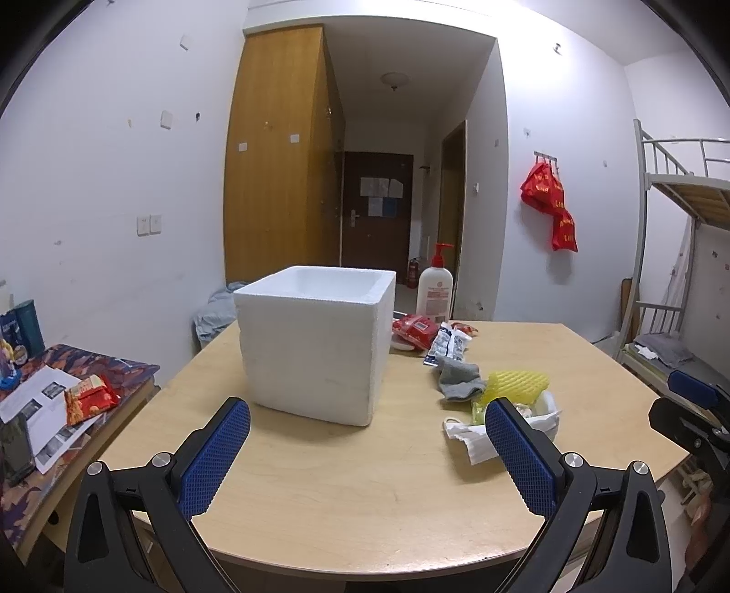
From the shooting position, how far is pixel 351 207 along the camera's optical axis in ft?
13.078

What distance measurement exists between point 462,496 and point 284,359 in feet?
0.807

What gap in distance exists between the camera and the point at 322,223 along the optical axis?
7.686 feet

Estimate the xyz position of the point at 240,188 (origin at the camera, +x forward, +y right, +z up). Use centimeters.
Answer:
(157.3, -82.7, 85.0)

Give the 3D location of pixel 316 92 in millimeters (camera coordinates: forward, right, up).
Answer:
(1442, -340, 1533)

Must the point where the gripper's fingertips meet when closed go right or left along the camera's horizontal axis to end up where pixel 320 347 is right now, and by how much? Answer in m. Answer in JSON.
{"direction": "left", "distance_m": 0.050}

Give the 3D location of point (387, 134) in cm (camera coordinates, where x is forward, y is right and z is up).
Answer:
(359.2, 30.8, 276.0)

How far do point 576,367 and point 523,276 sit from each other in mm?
1407

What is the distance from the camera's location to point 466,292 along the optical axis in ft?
7.513

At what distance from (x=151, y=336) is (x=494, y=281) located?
6.646 feet

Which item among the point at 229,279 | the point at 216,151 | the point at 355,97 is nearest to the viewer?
the point at 216,151

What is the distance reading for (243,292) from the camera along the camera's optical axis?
302 millimetres

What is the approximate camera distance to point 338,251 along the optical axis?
3.814 m

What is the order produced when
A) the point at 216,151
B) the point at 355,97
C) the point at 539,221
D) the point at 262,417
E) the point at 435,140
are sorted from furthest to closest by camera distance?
the point at 435,140 → the point at 355,97 → the point at 539,221 → the point at 216,151 → the point at 262,417

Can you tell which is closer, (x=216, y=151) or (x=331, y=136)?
(x=216, y=151)

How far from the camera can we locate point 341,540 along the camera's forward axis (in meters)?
0.182

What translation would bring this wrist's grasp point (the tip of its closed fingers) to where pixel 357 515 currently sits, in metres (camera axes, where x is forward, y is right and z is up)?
(0.078, -0.008, -0.144)

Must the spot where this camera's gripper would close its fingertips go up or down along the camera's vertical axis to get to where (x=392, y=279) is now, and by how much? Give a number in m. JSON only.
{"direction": "up", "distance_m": 0.087}

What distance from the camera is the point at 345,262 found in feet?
13.981

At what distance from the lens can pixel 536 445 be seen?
7.1 cm

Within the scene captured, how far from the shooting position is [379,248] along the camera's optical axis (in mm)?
4196

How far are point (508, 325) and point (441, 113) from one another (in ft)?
10.792

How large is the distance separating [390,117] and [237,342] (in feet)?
13.580

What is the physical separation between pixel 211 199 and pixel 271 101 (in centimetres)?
76.8

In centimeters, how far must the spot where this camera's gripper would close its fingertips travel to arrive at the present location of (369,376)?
17.3

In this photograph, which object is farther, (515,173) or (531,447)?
(515,173)
